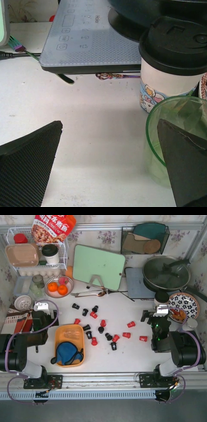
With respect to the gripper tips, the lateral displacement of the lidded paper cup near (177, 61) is 7 cm right.
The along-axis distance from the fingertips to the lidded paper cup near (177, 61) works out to 6 cm.
